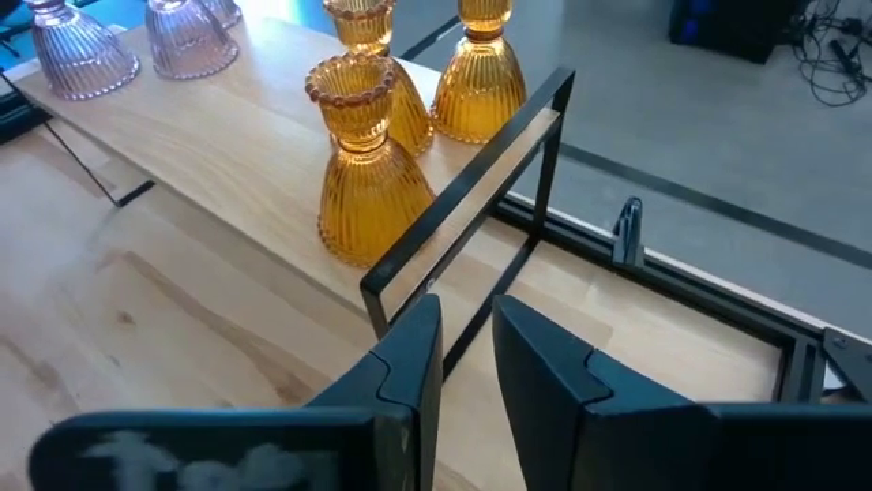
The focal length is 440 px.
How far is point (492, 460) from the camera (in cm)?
30.7
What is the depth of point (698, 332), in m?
0.358
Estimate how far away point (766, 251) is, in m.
1.429
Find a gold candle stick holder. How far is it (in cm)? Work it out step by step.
Location: (483, 90)
Opposite edges: (450, 61), (522, 80)
Span in the image = sqrt((522 - 450)^2 + (80 - 61)^2) = 74 px
Actual span: about 4.8 cm
Depth = focal length * actual span / span in the image = 440 * 4.8 / 74 = 28.5 cm
